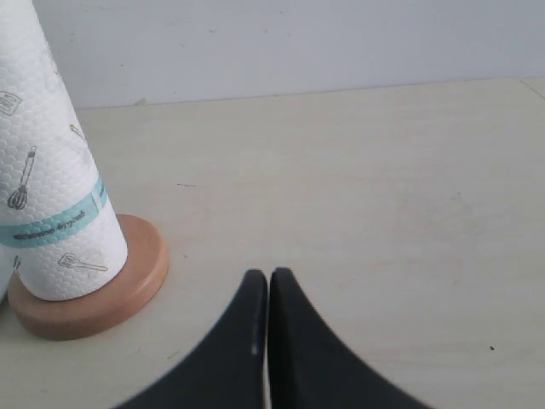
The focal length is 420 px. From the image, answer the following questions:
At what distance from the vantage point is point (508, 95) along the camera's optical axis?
59.1 cm

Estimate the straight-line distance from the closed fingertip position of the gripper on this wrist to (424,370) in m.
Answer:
0.203

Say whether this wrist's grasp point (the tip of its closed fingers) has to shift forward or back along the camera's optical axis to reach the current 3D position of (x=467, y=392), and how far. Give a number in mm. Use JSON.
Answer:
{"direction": "forward", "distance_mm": 140}

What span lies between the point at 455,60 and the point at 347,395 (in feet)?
2.164

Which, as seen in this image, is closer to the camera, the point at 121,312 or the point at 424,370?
the point at 424,370

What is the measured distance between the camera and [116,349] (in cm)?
30.8

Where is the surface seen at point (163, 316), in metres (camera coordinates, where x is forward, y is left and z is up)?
(0.328, 0.084, -0.101)

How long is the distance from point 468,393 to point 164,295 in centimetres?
22.8

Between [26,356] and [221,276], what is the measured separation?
6.00 inches

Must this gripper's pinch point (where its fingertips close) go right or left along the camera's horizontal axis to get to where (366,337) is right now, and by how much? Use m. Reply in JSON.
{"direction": "right", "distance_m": 0.068}

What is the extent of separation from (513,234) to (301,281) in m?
0.191

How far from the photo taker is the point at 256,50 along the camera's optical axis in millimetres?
623

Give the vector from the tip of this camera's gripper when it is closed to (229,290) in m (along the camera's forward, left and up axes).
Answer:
(0.223, 0.034, -0.053)

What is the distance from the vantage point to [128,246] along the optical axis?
14.36 inches

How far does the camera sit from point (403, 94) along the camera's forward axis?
2.058ft

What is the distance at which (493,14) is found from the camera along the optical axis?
1.923 ft

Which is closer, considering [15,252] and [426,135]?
[15,252]

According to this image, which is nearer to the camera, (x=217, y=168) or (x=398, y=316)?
(x=398, y=316)

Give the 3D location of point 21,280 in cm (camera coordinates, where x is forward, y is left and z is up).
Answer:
(31.4, 18.5, -6.9)

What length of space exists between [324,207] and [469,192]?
14.4 cm

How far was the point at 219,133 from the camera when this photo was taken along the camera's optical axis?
0.576m

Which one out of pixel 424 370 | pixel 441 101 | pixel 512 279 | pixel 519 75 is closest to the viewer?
pixel 424 370

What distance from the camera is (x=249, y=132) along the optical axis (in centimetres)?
57.0

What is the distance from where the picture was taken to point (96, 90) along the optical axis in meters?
0.667

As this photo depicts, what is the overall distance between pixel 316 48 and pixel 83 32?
13.29 inches

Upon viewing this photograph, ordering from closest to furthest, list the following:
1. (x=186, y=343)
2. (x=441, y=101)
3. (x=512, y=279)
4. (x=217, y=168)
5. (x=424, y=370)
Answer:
1. (x=424, y=370)
2. (x=186, y=343)
3. (x=512, y=279)
4. (x=217, y=168)
5. (x=441, y=101)

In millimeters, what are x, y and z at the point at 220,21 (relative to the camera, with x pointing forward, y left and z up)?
(599, 71, 235)
